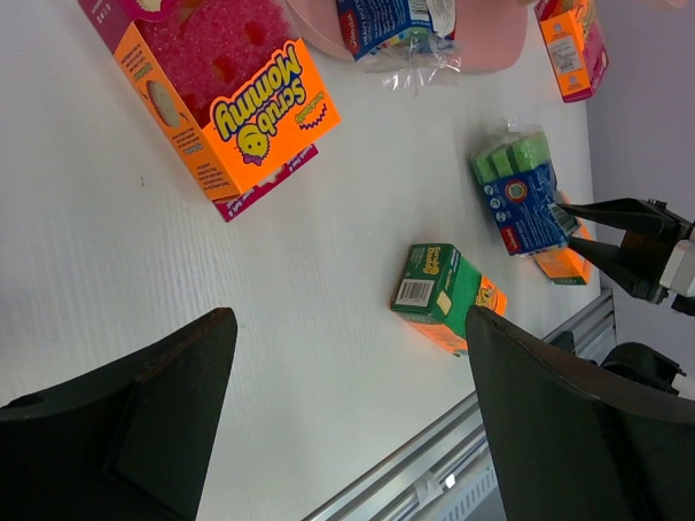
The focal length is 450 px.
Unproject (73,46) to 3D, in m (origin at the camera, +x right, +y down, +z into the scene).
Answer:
(-0.151, -0.118, 0.244)

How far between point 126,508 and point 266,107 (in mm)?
245

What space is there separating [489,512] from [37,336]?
0.53 metres

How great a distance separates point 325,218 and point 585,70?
1.685 ft

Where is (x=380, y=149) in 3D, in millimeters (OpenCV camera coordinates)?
(30, -101, 410)

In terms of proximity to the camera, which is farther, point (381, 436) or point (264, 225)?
point (381, 436)

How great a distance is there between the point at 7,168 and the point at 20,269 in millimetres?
51

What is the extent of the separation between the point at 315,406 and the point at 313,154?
20.2 centimetres

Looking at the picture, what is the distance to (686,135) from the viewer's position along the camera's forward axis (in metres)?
0.69

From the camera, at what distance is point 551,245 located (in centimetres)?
48.2

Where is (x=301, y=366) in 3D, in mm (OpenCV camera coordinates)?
(-36, 83, 350)

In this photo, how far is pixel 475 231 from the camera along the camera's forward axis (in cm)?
51.7

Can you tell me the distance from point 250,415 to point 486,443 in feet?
1.09

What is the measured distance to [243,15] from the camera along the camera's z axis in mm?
271

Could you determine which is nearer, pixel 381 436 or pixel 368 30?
pixel 368 30

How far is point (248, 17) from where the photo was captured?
274mm

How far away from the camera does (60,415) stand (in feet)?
0.20

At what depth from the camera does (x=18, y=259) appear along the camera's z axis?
0.23 metres

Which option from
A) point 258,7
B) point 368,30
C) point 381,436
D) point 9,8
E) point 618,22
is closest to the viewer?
point 9,8

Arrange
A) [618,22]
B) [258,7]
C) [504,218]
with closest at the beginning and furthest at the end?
1. [258,7]
2. [504,218]
3. [618,22]

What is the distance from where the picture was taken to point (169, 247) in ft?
0.92

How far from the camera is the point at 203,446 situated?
0.12 m

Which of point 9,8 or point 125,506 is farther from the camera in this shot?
point 9,8
